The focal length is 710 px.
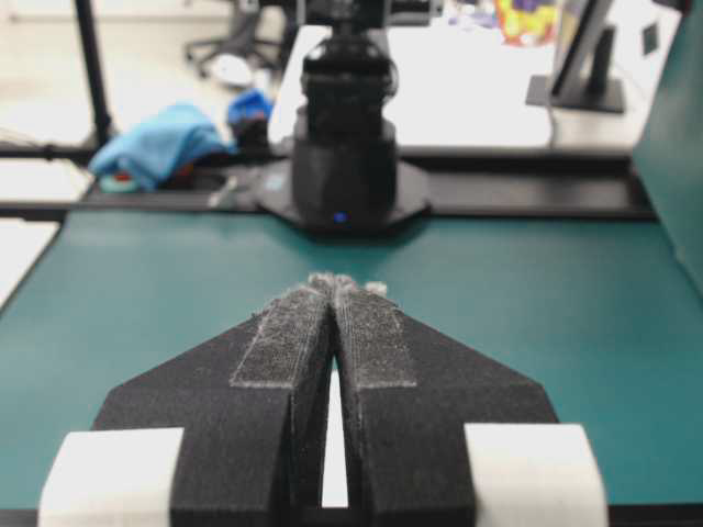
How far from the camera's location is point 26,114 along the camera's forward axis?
310.2cm

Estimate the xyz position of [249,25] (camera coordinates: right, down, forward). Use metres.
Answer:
(-0.460, -1.177, 3.382)

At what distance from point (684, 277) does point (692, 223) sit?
0.056 m

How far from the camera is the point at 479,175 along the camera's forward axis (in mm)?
929

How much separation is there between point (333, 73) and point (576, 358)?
0.356m

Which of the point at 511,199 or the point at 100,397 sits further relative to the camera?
the point at 511,199

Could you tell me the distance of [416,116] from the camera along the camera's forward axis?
1308mm

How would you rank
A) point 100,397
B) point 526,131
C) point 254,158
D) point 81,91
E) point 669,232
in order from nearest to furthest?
point 100,397 < point 669,232 < point 254,158 < point 526,131 < point 81,91

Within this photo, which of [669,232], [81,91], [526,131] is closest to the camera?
[669,232]

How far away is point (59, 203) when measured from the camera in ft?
2.683

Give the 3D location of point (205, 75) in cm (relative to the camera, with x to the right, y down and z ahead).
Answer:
(-67.8, -95.5, 342.9)

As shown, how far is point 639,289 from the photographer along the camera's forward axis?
0.715 metres

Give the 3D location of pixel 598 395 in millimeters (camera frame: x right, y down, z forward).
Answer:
(203, 98, 576)

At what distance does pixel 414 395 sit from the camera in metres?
0.084

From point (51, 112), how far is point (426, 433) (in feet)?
11.172

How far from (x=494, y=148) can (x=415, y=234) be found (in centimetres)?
23.7

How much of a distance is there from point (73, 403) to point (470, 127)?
3.003 ft

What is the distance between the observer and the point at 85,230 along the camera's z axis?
784 millimetres

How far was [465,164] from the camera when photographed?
0.949 meters

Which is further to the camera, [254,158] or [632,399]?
[254,158]

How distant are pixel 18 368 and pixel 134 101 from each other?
278.9 centimetres

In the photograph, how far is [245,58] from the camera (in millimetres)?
3354

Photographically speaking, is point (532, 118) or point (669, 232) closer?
point (669, 232)
